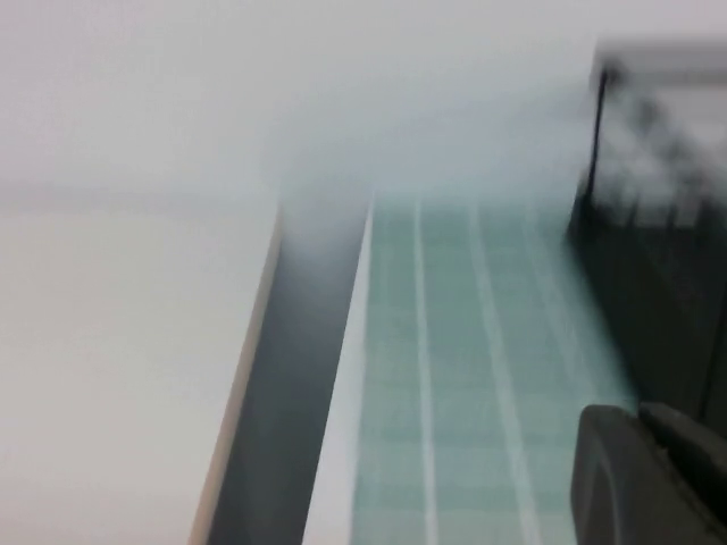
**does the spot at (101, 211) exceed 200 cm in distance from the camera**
No.

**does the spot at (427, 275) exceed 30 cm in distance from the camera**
Yes.

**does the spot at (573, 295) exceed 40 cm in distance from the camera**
Yes.

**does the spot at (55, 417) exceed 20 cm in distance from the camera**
Yes.

